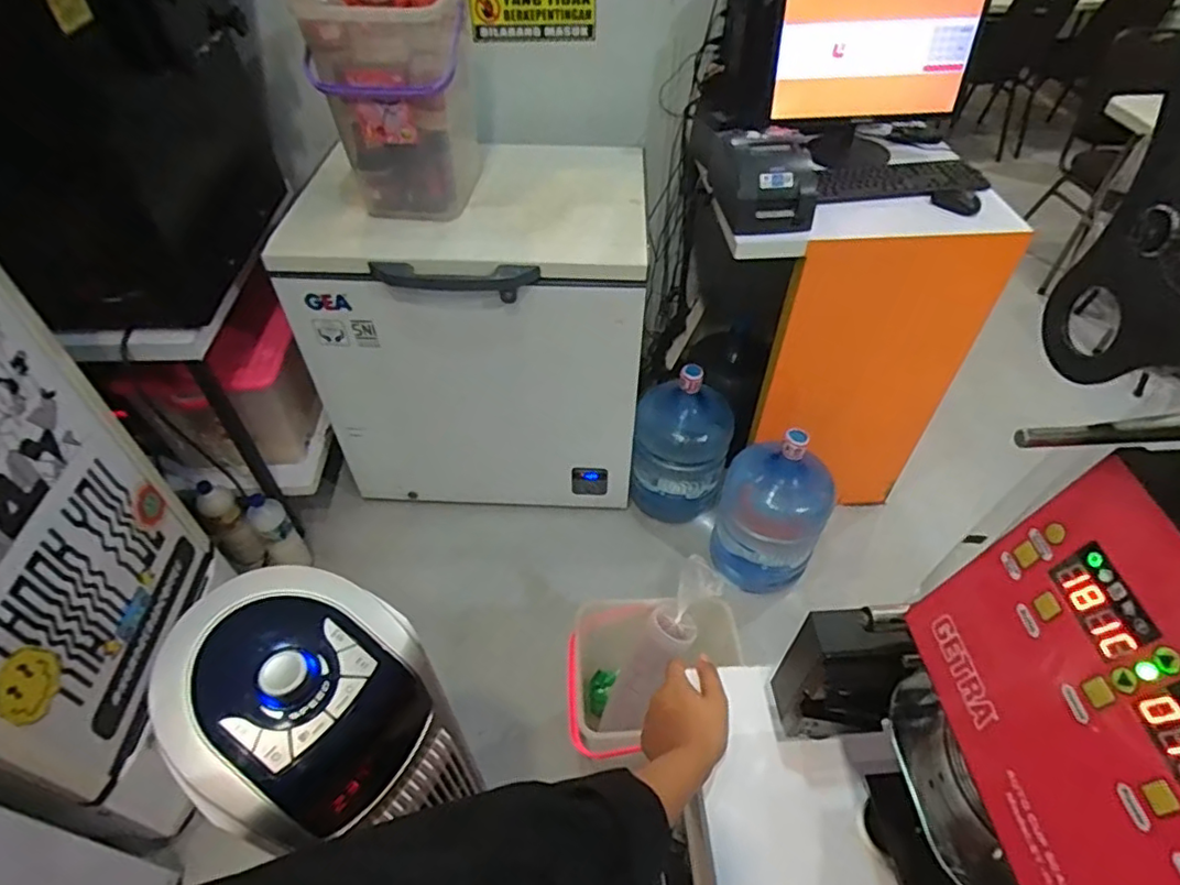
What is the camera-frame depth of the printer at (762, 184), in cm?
132.0
